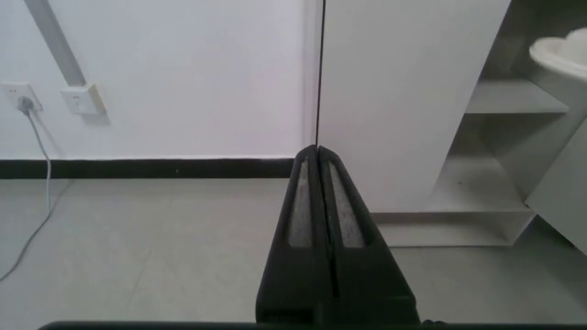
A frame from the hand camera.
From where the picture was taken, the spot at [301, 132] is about 71 centimeters away.
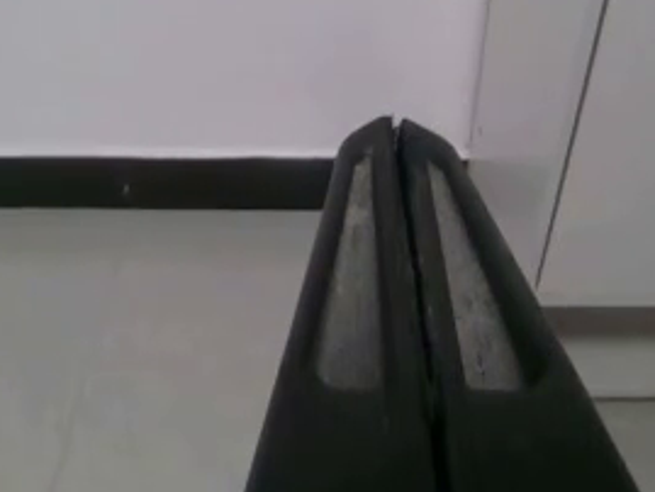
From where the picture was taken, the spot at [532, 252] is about 52 centimeters away.
